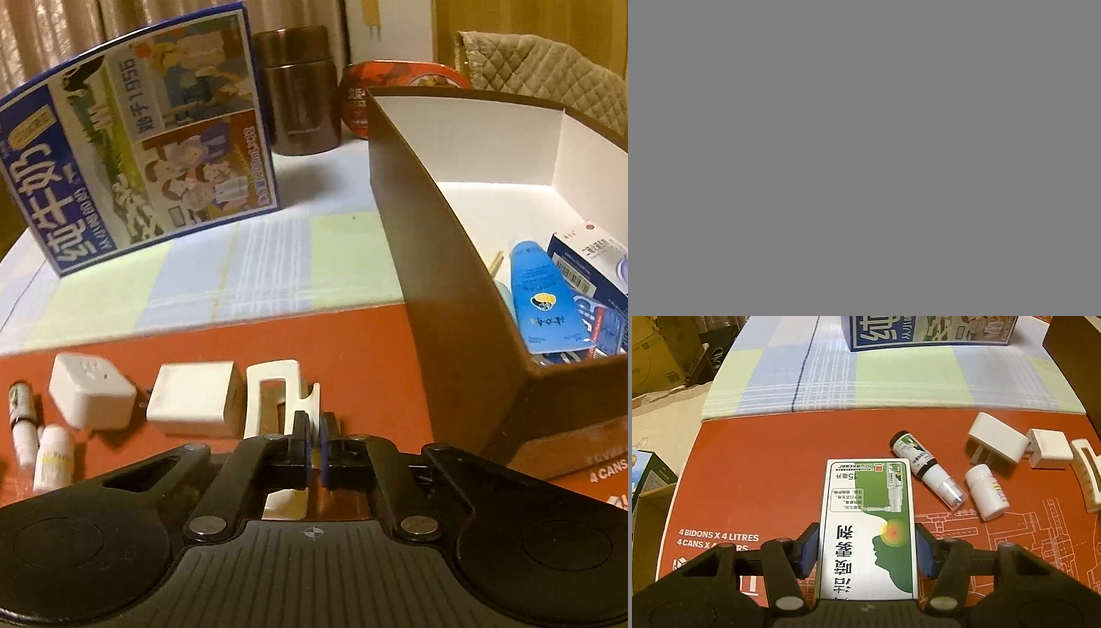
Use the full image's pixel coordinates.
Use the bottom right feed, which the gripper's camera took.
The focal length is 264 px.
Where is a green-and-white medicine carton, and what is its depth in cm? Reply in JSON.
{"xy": [868, 526], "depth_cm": 13.8}
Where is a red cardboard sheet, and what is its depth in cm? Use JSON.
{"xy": [762, 466], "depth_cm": 25.3}
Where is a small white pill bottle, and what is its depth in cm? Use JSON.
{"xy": [985, 492], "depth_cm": 21.0}
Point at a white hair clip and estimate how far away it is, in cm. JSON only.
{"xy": [1091, 475], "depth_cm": 21.3}
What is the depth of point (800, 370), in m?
0.33
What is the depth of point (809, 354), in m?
0.35
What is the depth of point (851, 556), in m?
0.13
